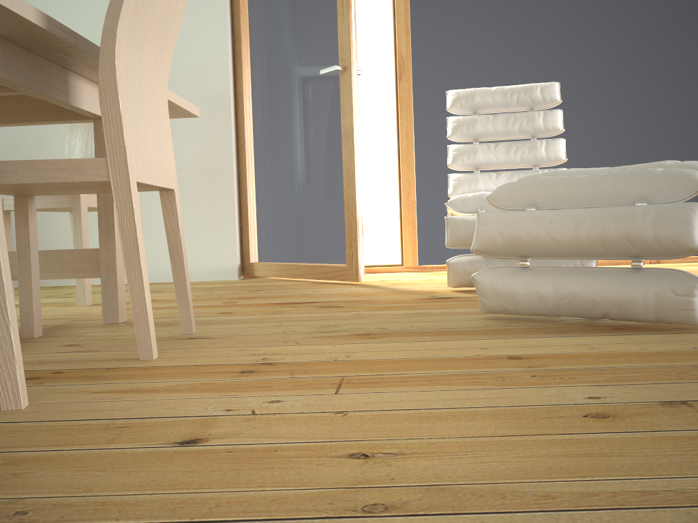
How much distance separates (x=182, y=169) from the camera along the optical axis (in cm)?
334

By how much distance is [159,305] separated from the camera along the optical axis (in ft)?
7.52

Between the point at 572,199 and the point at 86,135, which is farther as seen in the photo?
the point at 86,135

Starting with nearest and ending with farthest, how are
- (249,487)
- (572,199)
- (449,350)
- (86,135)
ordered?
(249,487)
(449,350)
(572,199)
(86,135)

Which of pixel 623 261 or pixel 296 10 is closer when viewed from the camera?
pixel 296 10

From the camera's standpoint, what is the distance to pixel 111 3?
1.28 meters

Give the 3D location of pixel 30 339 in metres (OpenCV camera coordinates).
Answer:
(-0.86, 0.26, 1.62)

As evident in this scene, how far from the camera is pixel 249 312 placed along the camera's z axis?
201cm

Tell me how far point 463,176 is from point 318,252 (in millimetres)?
805

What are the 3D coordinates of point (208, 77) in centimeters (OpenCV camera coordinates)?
(-77, -91, 333)

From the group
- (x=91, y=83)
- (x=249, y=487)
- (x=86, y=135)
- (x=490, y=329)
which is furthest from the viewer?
(x=86, y=135)

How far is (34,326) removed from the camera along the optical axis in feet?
5.38

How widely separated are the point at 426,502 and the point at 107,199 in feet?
5.07

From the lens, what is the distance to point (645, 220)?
1416 mm

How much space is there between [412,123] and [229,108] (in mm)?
1026

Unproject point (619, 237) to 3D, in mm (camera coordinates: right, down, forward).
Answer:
(648, -15, 1445)

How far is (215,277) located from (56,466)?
267 centimetres

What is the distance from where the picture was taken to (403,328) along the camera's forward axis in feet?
5.20

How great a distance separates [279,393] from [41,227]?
2877 mm

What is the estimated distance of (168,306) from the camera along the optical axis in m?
2.26

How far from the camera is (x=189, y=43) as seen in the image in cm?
332

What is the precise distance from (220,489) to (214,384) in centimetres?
45

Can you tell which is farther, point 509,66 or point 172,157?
point 509,66
